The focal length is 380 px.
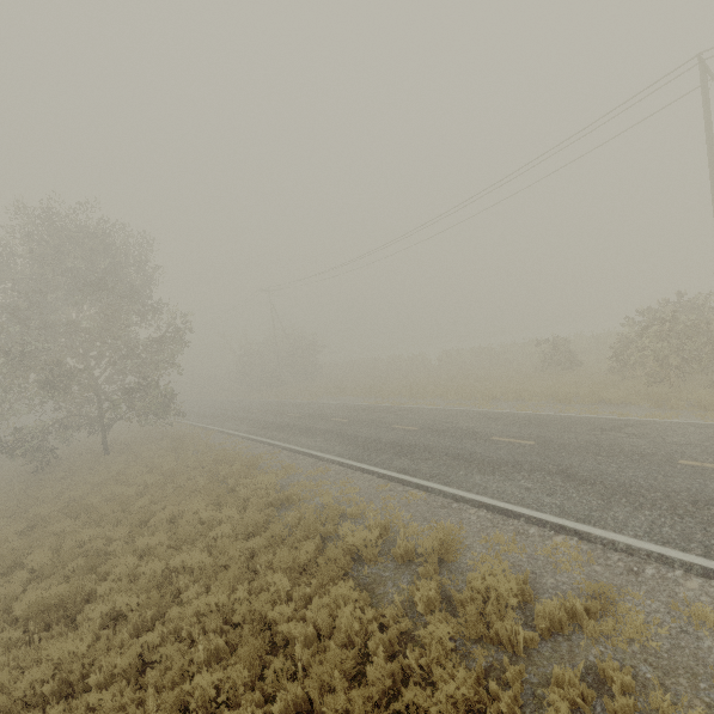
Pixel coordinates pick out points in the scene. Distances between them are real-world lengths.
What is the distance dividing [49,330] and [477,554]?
23.6 metres

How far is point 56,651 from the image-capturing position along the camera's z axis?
20.0ft

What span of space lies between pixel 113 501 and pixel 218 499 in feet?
17.2

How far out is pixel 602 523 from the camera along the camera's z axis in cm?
735

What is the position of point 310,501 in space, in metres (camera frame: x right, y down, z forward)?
(-1.39, 4.31, 11.20)

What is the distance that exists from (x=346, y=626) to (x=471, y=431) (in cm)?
966

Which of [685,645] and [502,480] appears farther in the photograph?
[502,480]

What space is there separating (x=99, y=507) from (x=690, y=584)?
15.3 m

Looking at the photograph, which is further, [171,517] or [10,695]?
[171,517]

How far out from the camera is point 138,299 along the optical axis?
66.9 ft

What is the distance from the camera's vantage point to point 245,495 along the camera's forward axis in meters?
12.1

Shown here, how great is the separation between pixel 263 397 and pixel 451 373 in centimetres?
1870

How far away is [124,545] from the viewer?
943 centimetres

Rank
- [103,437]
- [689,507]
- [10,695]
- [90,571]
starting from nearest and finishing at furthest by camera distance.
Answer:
[10,695] < [689,507] < [90,571] < [103,437]

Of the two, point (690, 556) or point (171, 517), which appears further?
point (171, 517)

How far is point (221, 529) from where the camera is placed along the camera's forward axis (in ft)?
31.8

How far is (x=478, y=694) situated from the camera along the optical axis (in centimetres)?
462

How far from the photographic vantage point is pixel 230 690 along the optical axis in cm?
510

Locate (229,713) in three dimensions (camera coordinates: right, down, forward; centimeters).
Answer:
(-165, 460, 478)

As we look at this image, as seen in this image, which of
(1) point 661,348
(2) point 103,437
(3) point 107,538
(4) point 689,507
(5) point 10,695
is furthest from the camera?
(2) point 103,437

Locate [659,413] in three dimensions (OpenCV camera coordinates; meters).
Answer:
(10.11, 1.92, 12.97)

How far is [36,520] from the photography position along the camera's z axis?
13292mm
